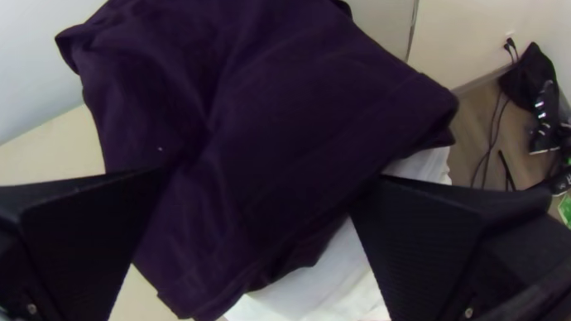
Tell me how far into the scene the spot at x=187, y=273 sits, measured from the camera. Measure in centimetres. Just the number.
12.8

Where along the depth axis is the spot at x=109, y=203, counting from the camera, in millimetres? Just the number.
67

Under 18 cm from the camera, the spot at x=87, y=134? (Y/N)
N

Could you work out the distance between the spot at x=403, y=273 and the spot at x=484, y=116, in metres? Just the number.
1.485

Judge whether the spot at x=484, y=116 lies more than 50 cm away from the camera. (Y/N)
Y

